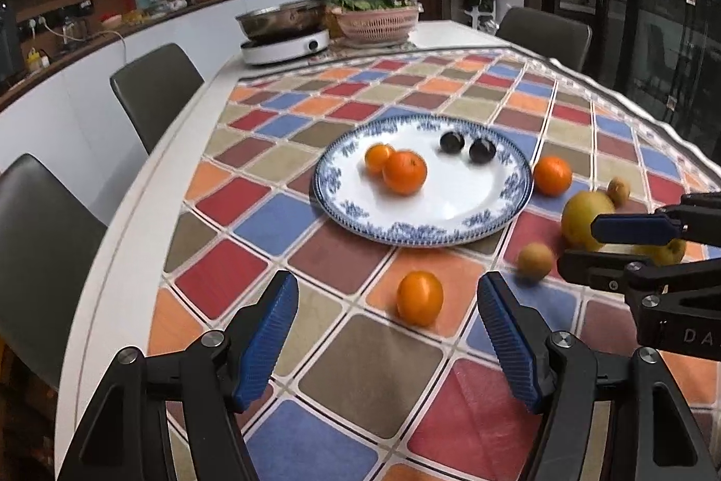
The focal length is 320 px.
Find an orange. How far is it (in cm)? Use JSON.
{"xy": [418, 292], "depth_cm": 18.9}
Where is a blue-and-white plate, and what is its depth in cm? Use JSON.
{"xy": [464, 200], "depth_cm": 28.7}
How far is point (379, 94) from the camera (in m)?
0.510
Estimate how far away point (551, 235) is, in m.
0.249
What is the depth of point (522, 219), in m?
0.267
